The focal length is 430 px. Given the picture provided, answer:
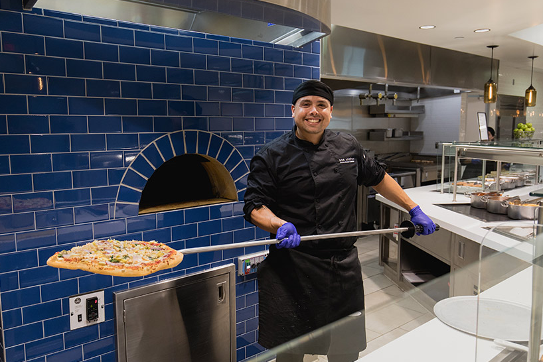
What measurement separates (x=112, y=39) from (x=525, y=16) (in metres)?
3.72

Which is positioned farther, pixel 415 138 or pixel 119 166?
pixel 415 138

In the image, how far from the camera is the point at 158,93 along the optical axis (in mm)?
2409

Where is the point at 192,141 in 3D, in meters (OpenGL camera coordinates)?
(-0.48, 0.24, -2.57)

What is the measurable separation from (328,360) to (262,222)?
925 mm

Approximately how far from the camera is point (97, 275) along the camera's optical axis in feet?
7.43

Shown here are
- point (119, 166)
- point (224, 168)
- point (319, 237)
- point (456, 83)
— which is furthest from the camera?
point (456, 83)

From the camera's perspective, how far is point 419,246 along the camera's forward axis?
396 centimetres

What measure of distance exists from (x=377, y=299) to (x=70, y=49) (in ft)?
11.2

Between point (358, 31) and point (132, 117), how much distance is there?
9.75 feet

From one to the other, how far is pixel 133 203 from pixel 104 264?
0.76 m

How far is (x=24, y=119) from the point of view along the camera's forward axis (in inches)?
79.3

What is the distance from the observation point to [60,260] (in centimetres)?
167

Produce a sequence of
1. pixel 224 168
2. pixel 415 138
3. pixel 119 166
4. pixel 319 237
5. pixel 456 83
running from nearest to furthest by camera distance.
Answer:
pixel 319 237 < pixel 119 166 < pixel 224 168 < pixel 456 83 < pixel 415 138

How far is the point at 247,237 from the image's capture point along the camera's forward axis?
2.88 meters

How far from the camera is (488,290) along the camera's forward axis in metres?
1.12

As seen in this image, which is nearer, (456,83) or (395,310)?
(395,310)

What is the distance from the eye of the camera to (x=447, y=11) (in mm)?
3714

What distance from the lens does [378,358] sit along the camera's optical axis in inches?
51.0

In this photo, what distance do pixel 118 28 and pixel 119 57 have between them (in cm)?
15

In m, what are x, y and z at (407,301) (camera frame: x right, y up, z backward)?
(1.27, -1.13, -4.02)

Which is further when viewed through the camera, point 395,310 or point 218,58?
point 395,310

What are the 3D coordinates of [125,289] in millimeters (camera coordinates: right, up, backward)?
(-823, -610, -2373)
